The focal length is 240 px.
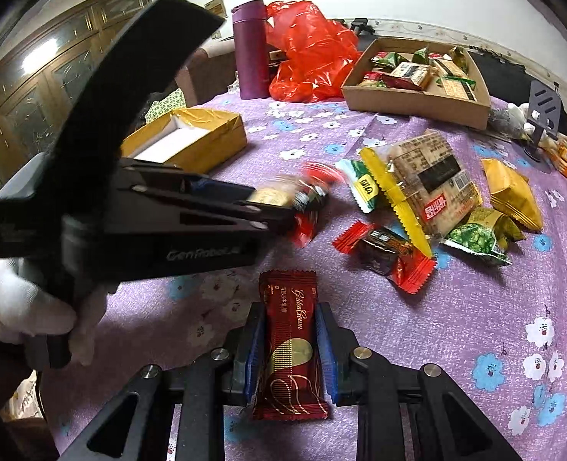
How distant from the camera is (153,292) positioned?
156 millimetres

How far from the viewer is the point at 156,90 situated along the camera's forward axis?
0.187 ft

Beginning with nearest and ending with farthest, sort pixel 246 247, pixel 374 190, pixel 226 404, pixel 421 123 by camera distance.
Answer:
pixel 226 404
pixel 246 247
pixel 374 190
pixel 421 123

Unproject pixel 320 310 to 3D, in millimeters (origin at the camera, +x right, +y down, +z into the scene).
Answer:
(17, 37, 105)

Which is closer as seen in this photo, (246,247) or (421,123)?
(246,247)

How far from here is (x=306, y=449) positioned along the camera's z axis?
7.6 cm

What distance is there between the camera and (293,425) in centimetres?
8.6

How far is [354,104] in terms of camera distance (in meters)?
0.283

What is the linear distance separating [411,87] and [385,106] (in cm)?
4.9

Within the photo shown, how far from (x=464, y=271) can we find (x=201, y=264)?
6.06 inches

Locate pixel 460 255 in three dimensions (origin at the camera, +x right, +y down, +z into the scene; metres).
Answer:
(0.121, 0.015, 0.128)

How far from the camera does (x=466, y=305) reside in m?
0.106

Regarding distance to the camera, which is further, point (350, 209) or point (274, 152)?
point (274, 152)

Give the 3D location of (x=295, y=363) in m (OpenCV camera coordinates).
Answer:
(0.005, 0.061, 0.096)

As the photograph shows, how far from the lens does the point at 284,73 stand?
0.361 meters

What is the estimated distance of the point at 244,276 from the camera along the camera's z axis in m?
0.152

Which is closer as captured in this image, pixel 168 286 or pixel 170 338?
pixel 170 338

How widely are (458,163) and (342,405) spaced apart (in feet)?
0.611

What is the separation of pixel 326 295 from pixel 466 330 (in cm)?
9.0

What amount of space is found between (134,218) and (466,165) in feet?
0.896

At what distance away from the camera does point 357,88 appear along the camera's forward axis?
25.9 cm

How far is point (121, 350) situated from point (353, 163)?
0.724ft

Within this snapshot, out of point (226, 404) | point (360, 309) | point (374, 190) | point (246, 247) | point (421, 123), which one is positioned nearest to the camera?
point (226, 404)
